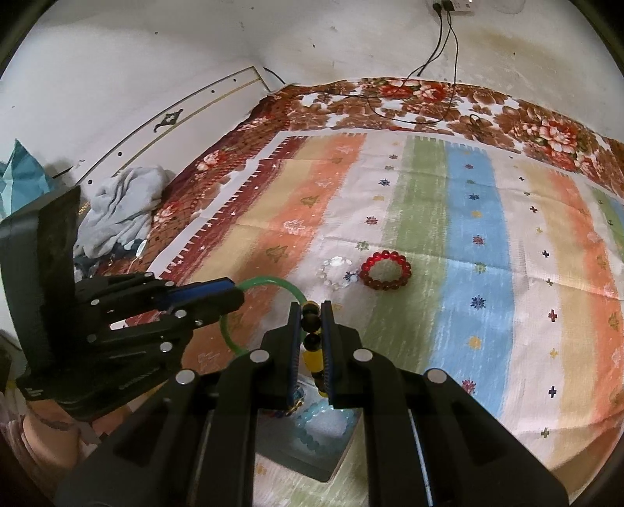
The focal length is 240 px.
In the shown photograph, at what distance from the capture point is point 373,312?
30.0 cm

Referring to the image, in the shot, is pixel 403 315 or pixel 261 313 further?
pixel 261 313

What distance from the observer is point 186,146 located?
30.55 inches

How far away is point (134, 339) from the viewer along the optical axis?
96 millimetres

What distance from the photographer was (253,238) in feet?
1.445

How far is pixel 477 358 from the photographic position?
21.9 cm

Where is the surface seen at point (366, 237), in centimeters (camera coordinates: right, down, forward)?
(8.8, -2.5, 38.6)

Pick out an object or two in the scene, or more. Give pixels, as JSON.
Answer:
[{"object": "shallow tray", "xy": [335, 464]}]

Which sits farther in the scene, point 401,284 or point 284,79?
point 284,79

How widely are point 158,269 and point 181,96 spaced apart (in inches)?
29.99

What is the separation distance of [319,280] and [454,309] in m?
0.198

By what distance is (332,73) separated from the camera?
89.8 centimetres

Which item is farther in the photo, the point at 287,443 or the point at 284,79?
the point at 284,79

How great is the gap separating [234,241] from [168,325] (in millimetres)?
347

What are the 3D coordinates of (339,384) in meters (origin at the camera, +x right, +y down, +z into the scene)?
(0.009, 0.042, 0.068)

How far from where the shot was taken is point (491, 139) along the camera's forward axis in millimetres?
503

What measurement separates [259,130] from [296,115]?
0.507 ft

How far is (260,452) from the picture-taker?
20.3 cm
